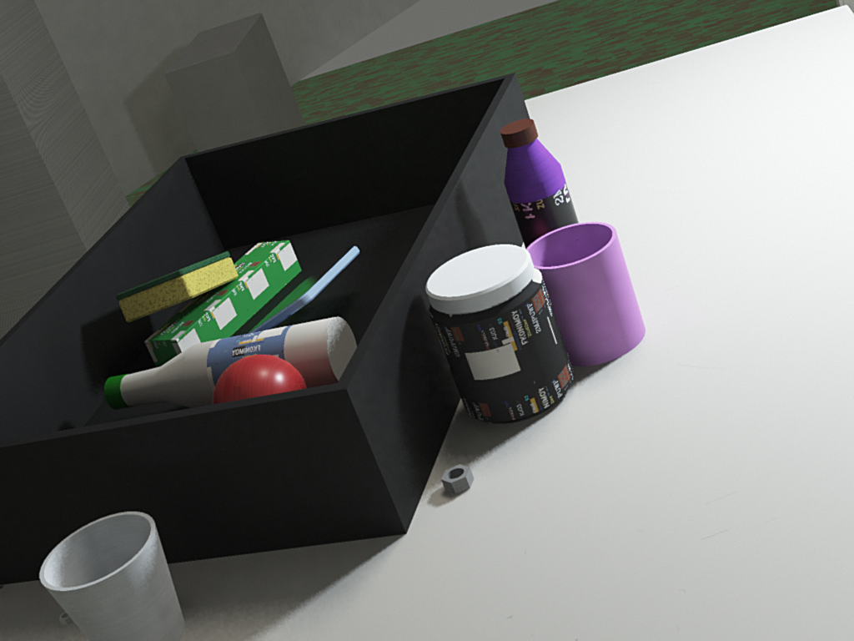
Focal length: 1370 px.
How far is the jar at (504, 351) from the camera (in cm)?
103.5
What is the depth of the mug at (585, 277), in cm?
110.8
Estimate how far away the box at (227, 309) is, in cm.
134.1
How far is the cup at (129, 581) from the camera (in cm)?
85.8
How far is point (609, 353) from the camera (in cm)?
105.8
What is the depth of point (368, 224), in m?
1.493
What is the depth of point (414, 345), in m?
1.016
